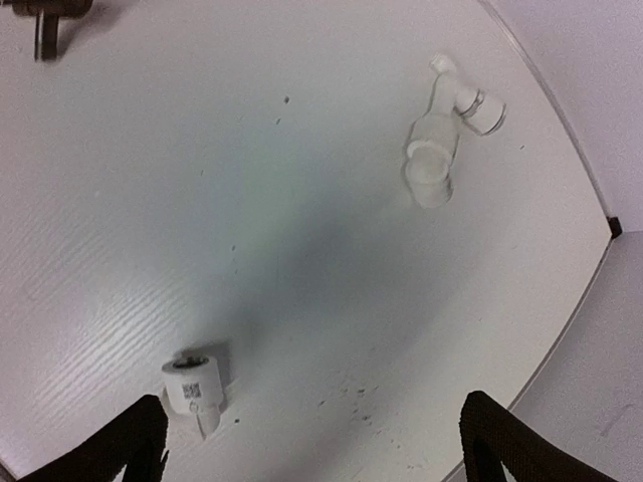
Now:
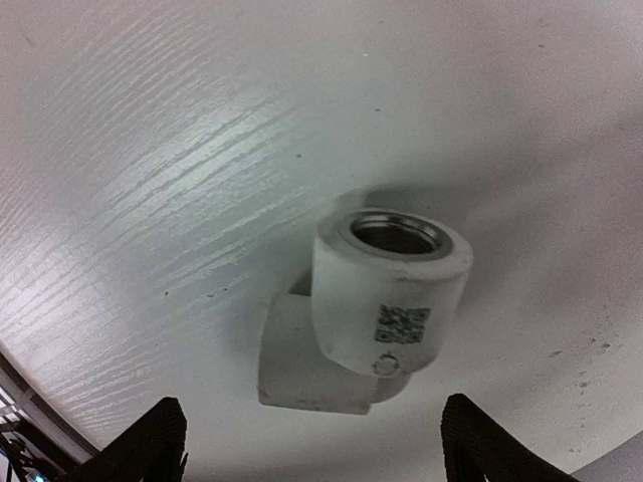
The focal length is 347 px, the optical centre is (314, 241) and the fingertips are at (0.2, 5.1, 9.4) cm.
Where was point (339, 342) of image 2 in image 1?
[177, 404]
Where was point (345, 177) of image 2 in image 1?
[169, 346]
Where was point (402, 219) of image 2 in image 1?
[192, 357]
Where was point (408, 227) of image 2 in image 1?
[194, 359]
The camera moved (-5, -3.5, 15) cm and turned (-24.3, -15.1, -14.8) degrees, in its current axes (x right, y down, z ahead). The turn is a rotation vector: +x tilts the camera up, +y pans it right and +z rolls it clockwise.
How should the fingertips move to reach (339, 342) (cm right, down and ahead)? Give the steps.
Same point in image 1: (177, 404)
Lens distortion: too large to triangulate
Depth ≈ 8.0 cm
Right of the camera = (x - centre x) * depth / focal length = (339 - 314) * 8.0 / 347 = 0.6 cm
Down from the camera = (y - centre y) * depth / focal length = (342 - 241) * 8.0 / 347 = 2.3 cm
Offset = (right, down, depth) - fingertips = (0.6, 2.3, 8.0) - (0.2, 5.1, 9.4) = (0.4, -2.8, -1.4) cm
If I closed now, would that point be between the fingertips? no
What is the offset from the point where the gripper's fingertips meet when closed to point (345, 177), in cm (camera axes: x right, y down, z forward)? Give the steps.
Same point in image 1: (169, 346)
Lens distortion: too large to triangulate
Depth ≈ 9.2 cm
Right of the camera = (x - centre x) * depth / focal length = (345 - 314) * 9.2 / 347 = 0.8 cm
Down from the camera = (y - centre y) * depth / focal length = (177 - 241) * 9.2 / 347 = -1.7 cm
Offset = (right, down, depth) - fingertips = (0.8, -1.7, 9.2) - (0.2, 5.1, 9.4) = (0.6, -6.8, -0.2) cm
If I closed now, would that point be between the fingertips? no
